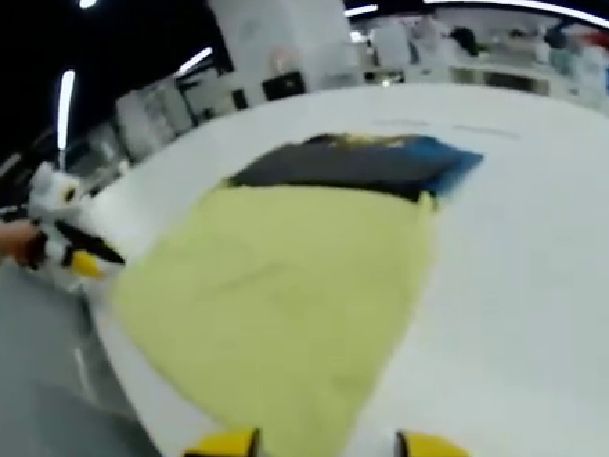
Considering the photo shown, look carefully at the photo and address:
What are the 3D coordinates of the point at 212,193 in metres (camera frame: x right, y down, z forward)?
(-0.148, -0.062, 0.456)

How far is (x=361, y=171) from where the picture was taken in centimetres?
33.4

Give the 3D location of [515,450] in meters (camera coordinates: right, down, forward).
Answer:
(0.095, 0.092, 0.074)

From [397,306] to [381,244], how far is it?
0.212ft

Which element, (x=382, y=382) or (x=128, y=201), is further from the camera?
(x=128, y=201)

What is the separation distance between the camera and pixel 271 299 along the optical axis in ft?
0.678

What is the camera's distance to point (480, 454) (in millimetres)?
80

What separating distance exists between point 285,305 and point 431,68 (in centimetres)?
246.9

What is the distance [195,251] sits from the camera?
310mm

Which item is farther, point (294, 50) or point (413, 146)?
point (294, 50)

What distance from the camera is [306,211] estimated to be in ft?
0.988

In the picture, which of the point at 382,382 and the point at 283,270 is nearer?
the point at 382,382

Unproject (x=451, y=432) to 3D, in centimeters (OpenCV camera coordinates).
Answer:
(6.8, 8.9, 9.5)

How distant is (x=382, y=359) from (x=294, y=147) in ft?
1.424

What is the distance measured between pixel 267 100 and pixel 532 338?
10.202 feet

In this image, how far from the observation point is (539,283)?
145 millimetres

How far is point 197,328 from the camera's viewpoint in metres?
0.205

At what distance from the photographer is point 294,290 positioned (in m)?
0.208

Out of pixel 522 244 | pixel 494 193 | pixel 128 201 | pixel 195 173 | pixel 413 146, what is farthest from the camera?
pixel 128 201

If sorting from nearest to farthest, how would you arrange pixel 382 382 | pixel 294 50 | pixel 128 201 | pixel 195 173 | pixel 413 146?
pixel 382 382 → pixel 413 146 → pixel 195 173 → pixel 128 201 → pixel 294 50

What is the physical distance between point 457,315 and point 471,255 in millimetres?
58

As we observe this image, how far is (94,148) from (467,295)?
643.3 cm

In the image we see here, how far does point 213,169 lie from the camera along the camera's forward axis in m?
0.607
